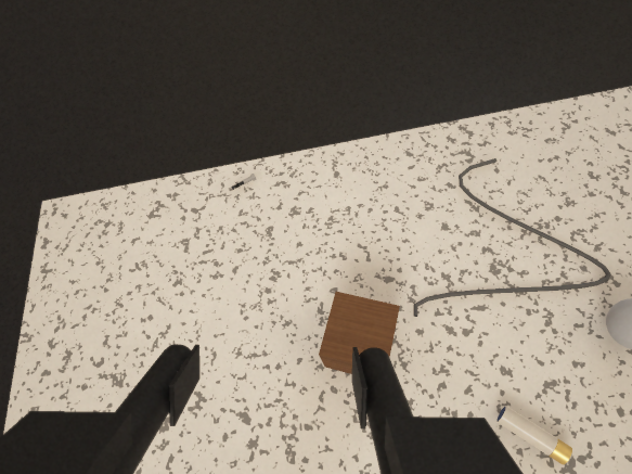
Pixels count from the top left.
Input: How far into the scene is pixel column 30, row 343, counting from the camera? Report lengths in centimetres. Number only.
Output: 41.1
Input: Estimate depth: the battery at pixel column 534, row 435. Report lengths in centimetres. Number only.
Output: 32.0
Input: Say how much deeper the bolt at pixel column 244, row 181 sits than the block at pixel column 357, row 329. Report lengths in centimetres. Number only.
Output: 12.9
